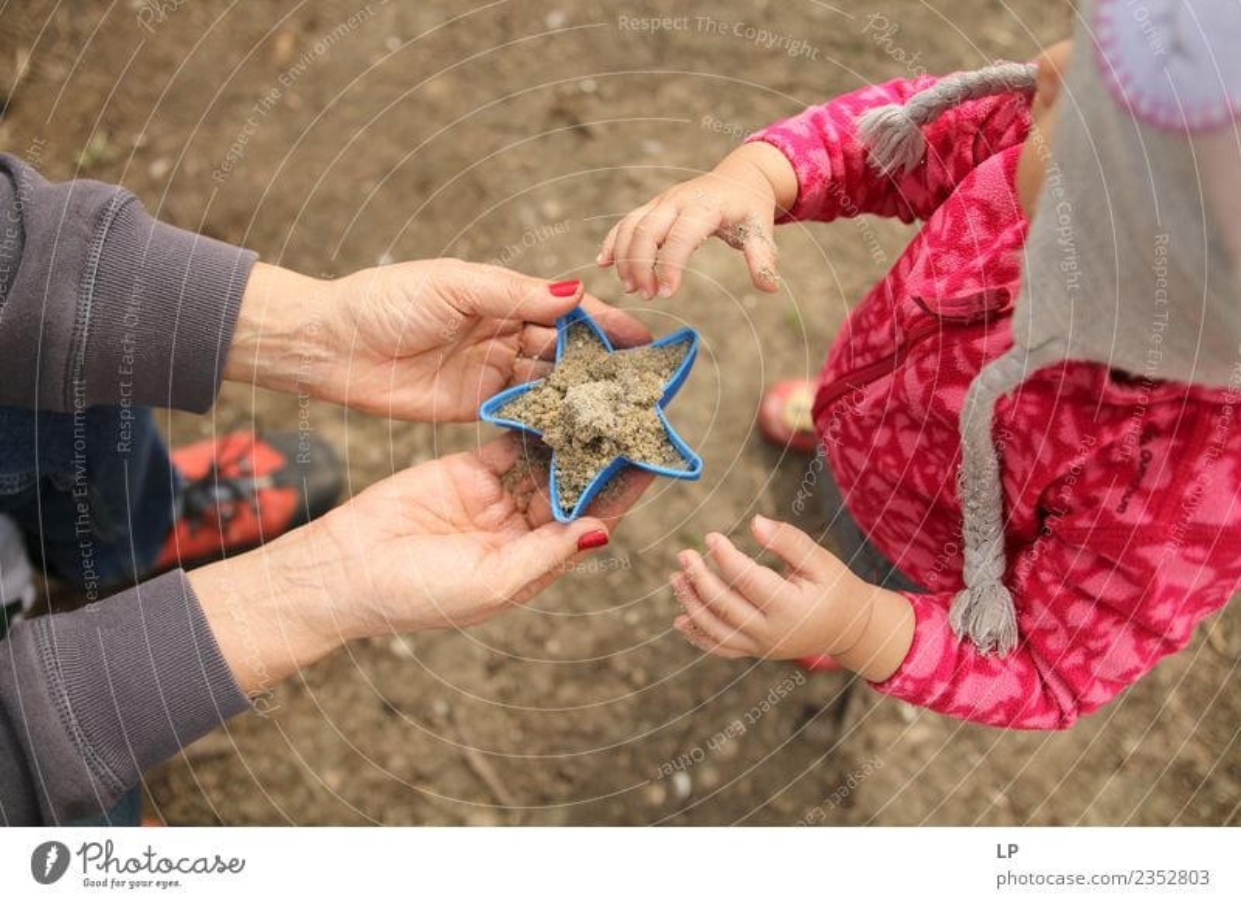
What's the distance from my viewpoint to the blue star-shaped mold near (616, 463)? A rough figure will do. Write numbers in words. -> Sixty-nine centimetres.
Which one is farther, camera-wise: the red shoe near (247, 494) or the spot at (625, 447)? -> The red shoe near (247, 494).
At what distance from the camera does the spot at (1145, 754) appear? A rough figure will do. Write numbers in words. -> Ninety-one centimetres.
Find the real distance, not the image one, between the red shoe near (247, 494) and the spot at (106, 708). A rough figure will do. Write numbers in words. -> Thirty centimetres.
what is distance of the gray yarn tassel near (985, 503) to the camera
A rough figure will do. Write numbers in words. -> Sixty-three centimetres.
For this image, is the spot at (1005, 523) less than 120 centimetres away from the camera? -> Yes.
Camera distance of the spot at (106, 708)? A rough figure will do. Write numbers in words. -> Sixty-eight centimetres.
